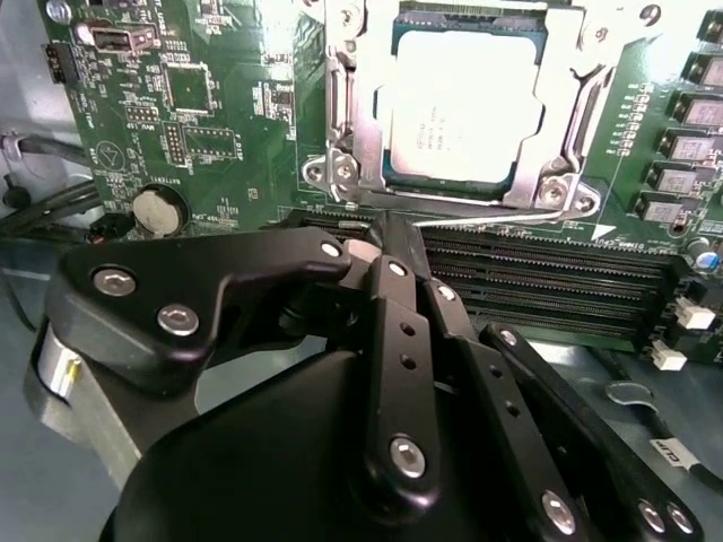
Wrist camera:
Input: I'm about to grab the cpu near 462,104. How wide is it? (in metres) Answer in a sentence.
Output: The width of the cpu near 462,104 is 0.044 metres.
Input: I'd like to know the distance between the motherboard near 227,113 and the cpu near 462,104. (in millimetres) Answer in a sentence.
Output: The 3D distance between the motherboard near 227,113 and the cpu near 462,104 comes to 82 millimetres.
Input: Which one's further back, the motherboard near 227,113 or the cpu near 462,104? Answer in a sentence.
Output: Of the motherboard near 227,113 and the cpu near 462,104, the one with the larger depth is the motherboard.
